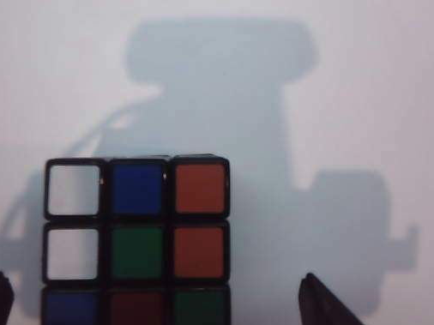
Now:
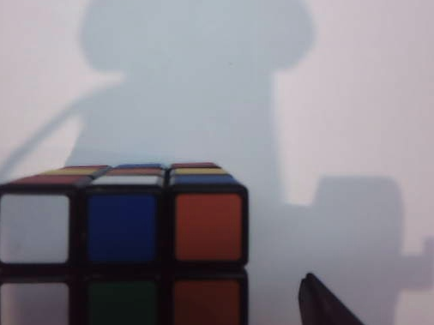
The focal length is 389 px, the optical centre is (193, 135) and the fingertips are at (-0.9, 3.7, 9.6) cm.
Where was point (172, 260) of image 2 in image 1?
[173, 212]
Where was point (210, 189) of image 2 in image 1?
[201, 161]
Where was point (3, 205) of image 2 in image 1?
[52, 172]
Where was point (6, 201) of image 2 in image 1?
[54, 169]
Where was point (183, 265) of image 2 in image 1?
[180, 218]
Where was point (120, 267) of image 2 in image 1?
[134, 218]
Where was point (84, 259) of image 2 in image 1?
[109, 212]
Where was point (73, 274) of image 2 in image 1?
[101, 223]
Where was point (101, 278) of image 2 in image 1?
[122, 226]
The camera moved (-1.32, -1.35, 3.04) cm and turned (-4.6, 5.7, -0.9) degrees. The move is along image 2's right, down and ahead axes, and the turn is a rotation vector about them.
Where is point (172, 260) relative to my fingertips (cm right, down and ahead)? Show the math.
Match in image 1: (173, 212)
Lens distortion: small
Corrected for the turn = (173, 212) rotated by (4.6, -5.7, 0.9) degrees = (133, 180)
Shift in y = 180 − 260 = -80 px
Pixels from centre = 180 − 135 = 45 px
Depth = (focal length × move down − pixels from centre × move ahead) / shift = (389 × (-1.35) − 45 × 3.04) / (-80) = (-525.15 − 136.8) / (-80) = -661.95 / (-80) = 8.3 cm
Right of the camera = (x − centre x) × depth / focal length = (172 − 193) × 8.3 / 389 = -0.4 cm
Down from the camera = (y − centre y) × depth / focal length = (260 − 135) × 8.3 / 389 = 2.7 cm
From the fingertips = (right, down, depth) − fingertips = (-0.4, 2.7, 8.3) − (-0.9, 3.7, 9.6) = (0.5, -1.0, -1.3) cm
Between the fingers? maybe
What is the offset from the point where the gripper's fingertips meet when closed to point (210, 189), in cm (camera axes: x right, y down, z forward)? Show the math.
Match in image 1: (201, 161)
Lens distortion: small
Corrected for the turn = (201, 161) rotated by (4.6, -5.7, 0.9) degrees = (162, 130)
Shift in y = 130 − 189 = -59 px
Pixels from centre = 130 − 135 = -5 px
Depth = (focal length × move down − pixels from centre × move ahead) / shift = (389 × (-1.35) − (-5) × 3.04) / (-59) = (-525.15 − (-15.2)) / (-59) = -509.95 / (-59) = 8.6 cm
Right of the camera = (x − centre x) × depth / focal length = (210 − 193) × 8.6 / 389 = 0.4 cm
Down from the camera = (y − centre y) × depth / focal length = (189 − 135) × 8.6 / 389 = 1.2 cm
From the fingertips = (right, down, depth) − fingertips = (0.4, 1.2, 8.6) − (-0.9, 3.7, 9.6) = (1.3, -2.5, -1.0) cm
Between the fingers? no
